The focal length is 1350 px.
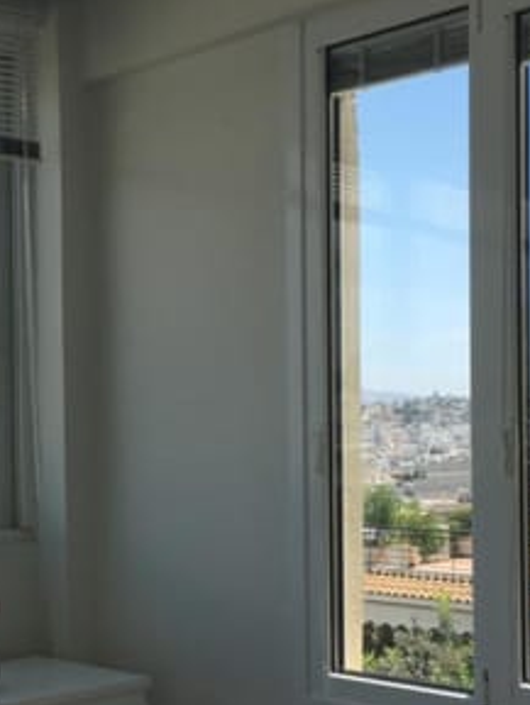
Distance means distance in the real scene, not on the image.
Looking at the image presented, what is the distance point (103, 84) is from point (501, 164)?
4.30 feet

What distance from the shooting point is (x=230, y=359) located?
11.1 feet

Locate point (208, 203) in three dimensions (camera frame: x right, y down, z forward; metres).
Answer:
(-0.14, -0.37, 3.45)

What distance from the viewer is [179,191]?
352 cm

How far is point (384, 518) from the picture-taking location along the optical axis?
308cm

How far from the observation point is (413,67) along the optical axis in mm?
3076

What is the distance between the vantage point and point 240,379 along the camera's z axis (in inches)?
132

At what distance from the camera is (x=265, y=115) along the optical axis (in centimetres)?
333

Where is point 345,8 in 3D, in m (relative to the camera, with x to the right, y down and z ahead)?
(0.18, -0.78, 3.16)

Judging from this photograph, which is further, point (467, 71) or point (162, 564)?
point (162, 564)

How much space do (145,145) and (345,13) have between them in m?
0.71

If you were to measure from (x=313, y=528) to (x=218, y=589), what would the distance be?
1.21ft

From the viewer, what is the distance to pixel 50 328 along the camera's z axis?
367 cm

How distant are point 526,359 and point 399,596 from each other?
2.01ft

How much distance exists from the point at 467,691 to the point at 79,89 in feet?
6.28

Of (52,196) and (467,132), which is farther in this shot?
(52,196)

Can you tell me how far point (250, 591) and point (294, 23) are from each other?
4.48 ft

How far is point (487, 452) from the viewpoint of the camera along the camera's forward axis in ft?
9.36

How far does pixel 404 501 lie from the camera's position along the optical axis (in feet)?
9.98

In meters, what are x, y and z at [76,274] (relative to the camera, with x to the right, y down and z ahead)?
(-0.51, -0.21, 3.68)
